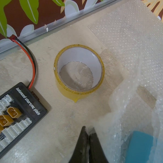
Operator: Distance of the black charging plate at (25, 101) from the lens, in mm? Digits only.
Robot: 154
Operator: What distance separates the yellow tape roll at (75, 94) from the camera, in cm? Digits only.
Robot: 15
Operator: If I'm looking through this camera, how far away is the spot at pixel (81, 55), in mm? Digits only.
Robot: 188
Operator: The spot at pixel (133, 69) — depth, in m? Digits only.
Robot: 0.24
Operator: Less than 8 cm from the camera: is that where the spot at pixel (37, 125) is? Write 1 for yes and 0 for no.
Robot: 0
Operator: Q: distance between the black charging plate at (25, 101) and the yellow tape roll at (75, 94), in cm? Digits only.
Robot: 8
